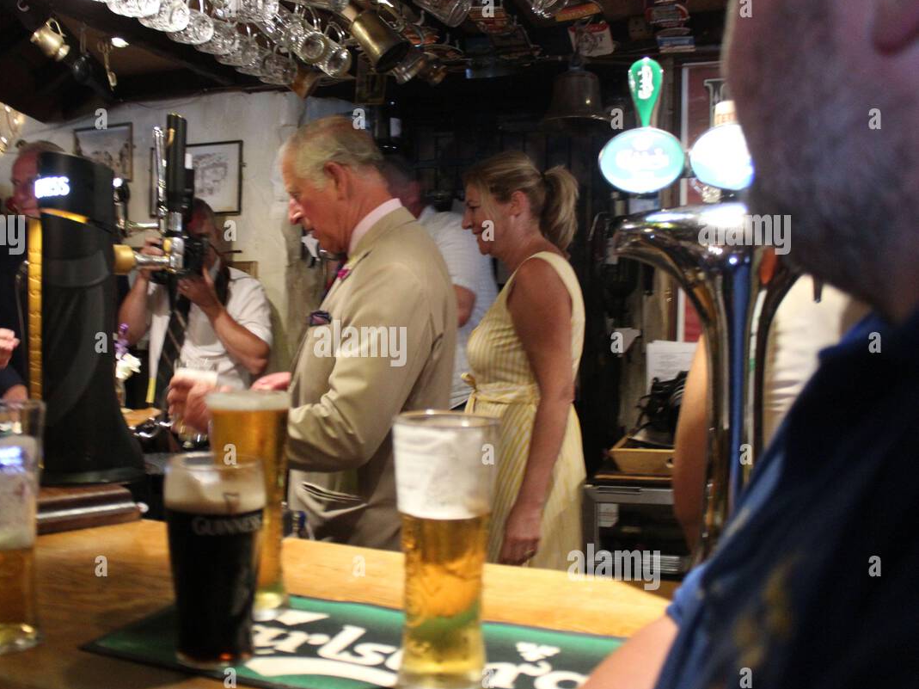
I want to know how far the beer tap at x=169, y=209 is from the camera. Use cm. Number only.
211
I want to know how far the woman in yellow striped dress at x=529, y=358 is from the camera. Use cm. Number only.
257
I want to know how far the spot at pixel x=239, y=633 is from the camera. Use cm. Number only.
129
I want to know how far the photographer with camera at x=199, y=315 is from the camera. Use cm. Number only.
427
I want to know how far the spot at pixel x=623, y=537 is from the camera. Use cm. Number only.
301
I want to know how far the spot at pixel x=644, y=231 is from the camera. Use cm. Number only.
134
